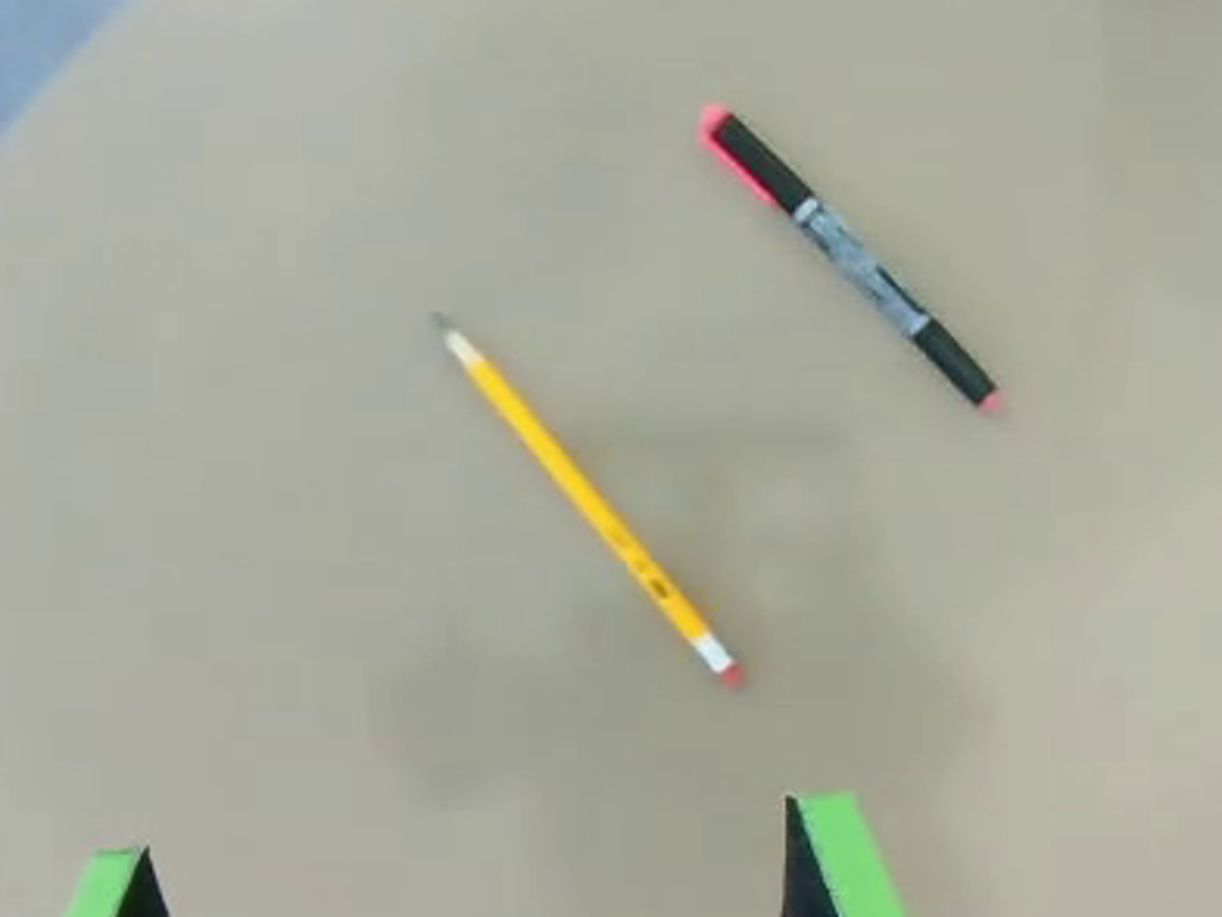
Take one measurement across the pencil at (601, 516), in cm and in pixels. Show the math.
Actual size ≈ 16.0 cm
Opposite edges: (435, 315), (737, 681)
Size in pixels = √((737 − 435)² + (681 − 315)²) = 475 px
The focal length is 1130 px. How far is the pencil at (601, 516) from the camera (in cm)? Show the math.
Distance from the camera = focal length × actual size / size in pixels = 1130 × 16.0 / 475 = 38.1 cm
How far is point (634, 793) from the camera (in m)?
0.369
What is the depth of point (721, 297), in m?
0.362
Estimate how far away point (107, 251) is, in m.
0.426
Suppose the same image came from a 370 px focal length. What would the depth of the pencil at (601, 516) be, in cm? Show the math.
Distance from the camera = focal length × actual size / size in pixels = 370 × 16.0 / 475 = 12.5 cm
